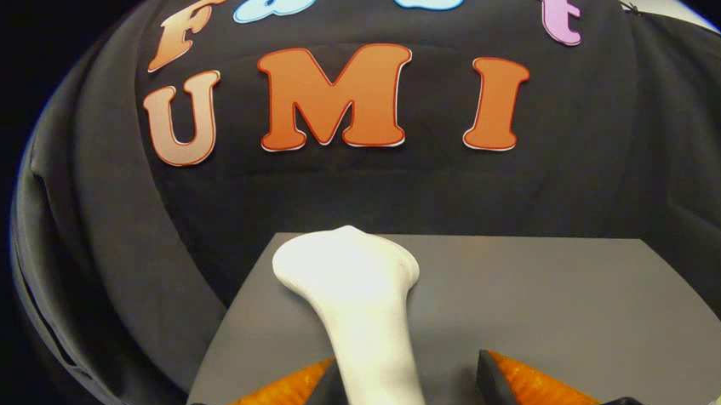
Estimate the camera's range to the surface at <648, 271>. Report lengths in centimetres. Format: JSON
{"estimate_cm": 21.6}
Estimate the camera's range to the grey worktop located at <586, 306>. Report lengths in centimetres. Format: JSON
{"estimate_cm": 18.7}
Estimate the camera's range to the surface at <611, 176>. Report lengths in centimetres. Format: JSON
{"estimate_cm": 70.5}
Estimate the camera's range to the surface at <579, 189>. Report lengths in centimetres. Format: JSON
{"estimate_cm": 74.7}
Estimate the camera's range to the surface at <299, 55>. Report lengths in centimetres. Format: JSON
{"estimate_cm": 60.9}
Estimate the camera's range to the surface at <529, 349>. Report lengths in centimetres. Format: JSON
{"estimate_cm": 15.6}
